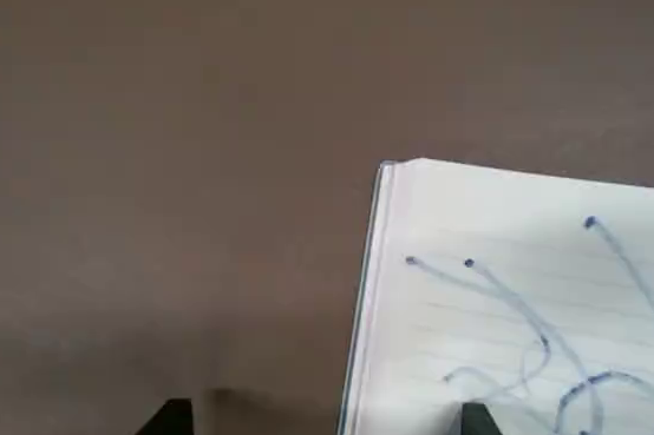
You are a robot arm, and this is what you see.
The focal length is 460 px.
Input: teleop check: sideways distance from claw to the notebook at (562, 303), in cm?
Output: Right 7.4 cm
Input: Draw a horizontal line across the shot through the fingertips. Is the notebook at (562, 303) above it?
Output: Yes
